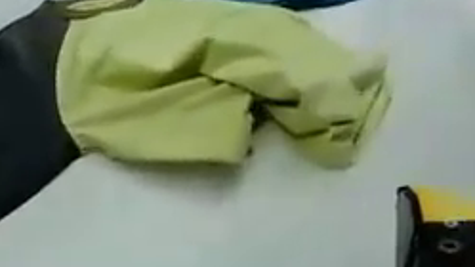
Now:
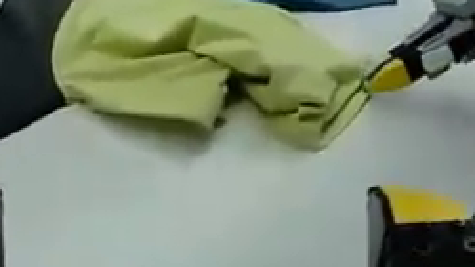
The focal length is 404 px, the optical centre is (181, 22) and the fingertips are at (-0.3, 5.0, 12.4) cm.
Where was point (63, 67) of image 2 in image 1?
[71, 110]
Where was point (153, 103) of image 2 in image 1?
[175, 144]
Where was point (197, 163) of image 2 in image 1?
[228, 202]
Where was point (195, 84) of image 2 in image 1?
[217, 115]
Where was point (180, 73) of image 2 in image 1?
[198, 102]
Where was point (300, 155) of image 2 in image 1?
[331, 175]
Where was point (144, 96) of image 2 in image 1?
[162, 134]
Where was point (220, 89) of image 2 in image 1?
[245, 120]
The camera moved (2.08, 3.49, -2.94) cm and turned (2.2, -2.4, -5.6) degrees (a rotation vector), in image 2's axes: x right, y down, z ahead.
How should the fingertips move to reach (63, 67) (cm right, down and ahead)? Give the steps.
In image 1: (71, 110)
Lens distortion: small
With the camera's turn undone = (71, 110) rotated by (-2.2, 2.4, 5.6) degrees = (79, 115)
Disparity in y = 115 - 67 = 48 px
Pixels from centre = 115 - 22 = 93 px
Depth = (focal length * move down - pixels from centre * move ahead) / disparity = (404 * 3.49 - 93 * (-2.94)) / 48 = (1409.96 - (-273.42)) / 48 = 1683.38 / 48 = 35.1 cm
Right of the camera ≈ -10.6 cm
Down from the camera ≈ 4.1 cm
Offset = (right, down, depth) - fingertips = (-10.6, 4.1, 35.1) - (-0.3, 5.0, 12.4) = (-10.3, -0.9, 22.7) cm
If I closed now, would that point be between the fingertips? no
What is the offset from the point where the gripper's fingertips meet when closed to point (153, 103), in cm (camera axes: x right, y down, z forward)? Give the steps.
In image 1: (175, 144)
Lens distortion: small
With the camera's turn undone = (175, 144) rotated by (-2.2, 2.4, 5.6) degrees = (179, 161)
Disparity in y = 161 - 103 = 58 px
Pixels from centre = 161 - 22 = 139 px
Depth = (focal length * move down - pixels from centre * move ahead) / disparity = (404 * 3.49 - 139 * (-2.94)) / 58 = (1409.96 - (-408.66)) / 58 = 1818.62 / 58 = 31.4 cm
Right of the camera = (x - centre x) * depth / focal length = (153 - 181) * 31.4 / 404 = -2.2 cm
Down from the camera = (y - centre y) * depth / focal length = (103 - 22) * 31.4 / 404 = 6.3 cm
Offset = (right, down, depth) - fingertips = (-2.2, 6.3, 31.4) - (-0.3, 5.0, 12.4) = (-1.9, 1.3, 19.0) cm
If I closed now, would that point be between the fingertips? no
